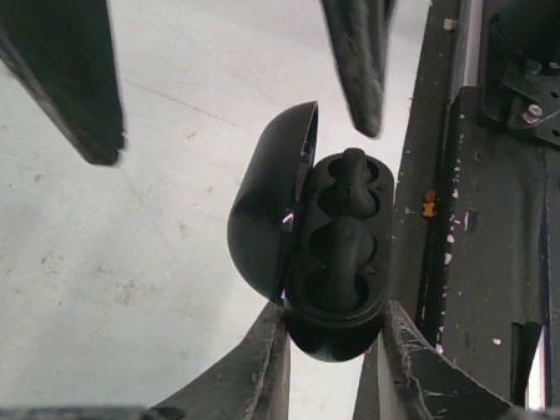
<question>The black charging case at (337, 340) is how far from the camera, in centimetres? Round it.</question>
<answer>12</answer>
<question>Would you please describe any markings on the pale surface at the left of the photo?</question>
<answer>The pale surface has small dark specks, scuffs and a thin reddish line.</answer>
<question>Which is closer to where the photo was taken from, pixel (9, 151) or the lid at (263, 213)?</question>
<answer>lid at (263, 213)</answer>
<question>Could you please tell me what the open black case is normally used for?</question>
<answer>Storing and charging wireless earbuds</answer>
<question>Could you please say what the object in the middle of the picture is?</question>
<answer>An open black earbud case</answer>
